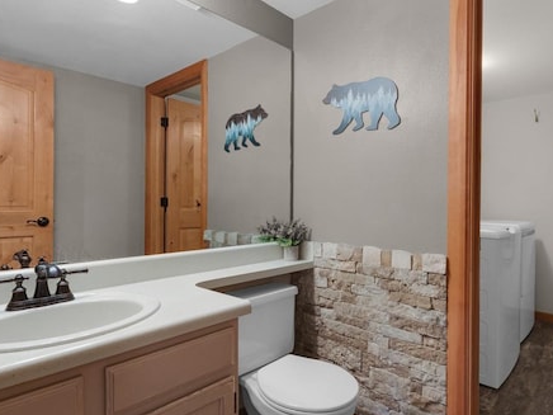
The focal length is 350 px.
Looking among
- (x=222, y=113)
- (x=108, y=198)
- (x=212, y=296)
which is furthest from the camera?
(x=222, y=113)

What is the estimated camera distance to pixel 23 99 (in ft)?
4.60

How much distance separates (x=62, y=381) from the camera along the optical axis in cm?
90

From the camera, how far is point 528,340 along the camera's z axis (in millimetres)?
2879

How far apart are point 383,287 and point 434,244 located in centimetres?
35

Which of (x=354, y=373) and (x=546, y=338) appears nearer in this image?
(x=354, y=373)

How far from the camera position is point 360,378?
1.82 metres

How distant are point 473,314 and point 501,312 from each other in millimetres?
952

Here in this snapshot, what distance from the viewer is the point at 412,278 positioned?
5.25 ft

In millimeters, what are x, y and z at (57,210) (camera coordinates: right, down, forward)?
(-820, 11, 1480)

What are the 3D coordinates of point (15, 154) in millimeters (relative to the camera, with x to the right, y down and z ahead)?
(-901, -187, 1386)

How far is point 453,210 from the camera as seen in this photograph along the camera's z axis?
1452 millimetres

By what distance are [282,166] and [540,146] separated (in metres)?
3.00

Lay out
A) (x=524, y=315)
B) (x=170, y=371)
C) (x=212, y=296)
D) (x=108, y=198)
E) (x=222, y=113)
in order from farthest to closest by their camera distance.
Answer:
(x=524, y=315) > (x=222, y=113) > (x=108, y=198) > (x=212, y=296) > (x=170, y=371)

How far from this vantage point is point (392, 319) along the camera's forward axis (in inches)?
66.0

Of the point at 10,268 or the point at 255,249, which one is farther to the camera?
the point at 255,249

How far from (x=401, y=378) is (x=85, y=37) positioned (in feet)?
6.76

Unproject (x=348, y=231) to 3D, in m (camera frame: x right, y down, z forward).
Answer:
(0.40, 0.13, 1.89)

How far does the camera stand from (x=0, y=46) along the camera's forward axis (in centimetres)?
137

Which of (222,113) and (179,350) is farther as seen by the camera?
(222,113)

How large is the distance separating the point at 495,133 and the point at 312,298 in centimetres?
309

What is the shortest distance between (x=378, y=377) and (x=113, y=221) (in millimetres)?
1466

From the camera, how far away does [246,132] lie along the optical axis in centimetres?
208
